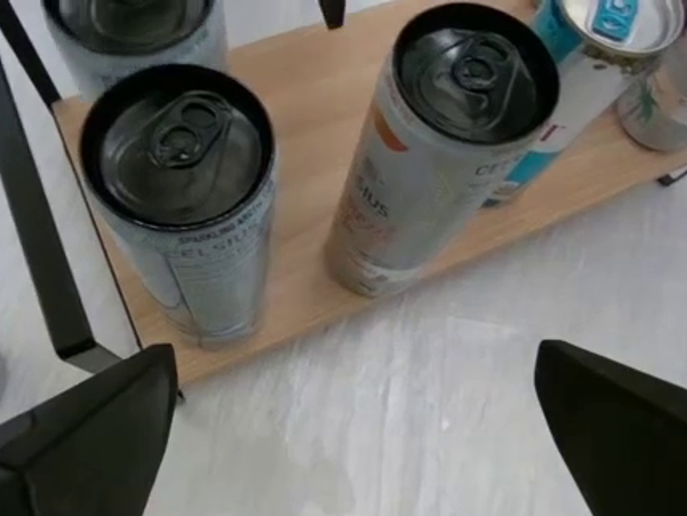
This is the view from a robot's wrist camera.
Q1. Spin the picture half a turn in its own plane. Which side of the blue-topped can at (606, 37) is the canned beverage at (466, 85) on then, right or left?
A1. Right.

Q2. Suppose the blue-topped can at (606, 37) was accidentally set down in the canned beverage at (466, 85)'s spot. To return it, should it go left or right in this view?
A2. Right.

